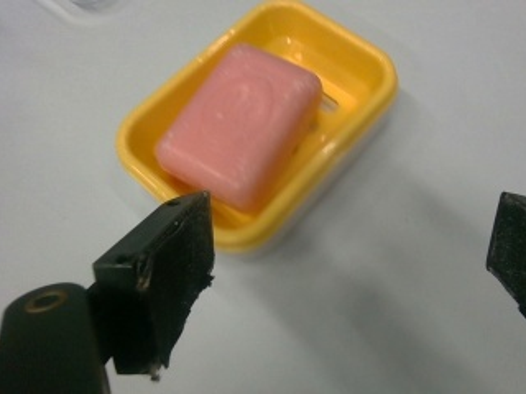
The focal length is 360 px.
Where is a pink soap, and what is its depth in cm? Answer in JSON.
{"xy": [229, 142], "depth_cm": 16.0}
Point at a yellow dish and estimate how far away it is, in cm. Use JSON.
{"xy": [285, 28], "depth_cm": 20.6}
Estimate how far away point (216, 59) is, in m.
0.189
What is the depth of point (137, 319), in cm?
6.6
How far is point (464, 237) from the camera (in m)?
0.185
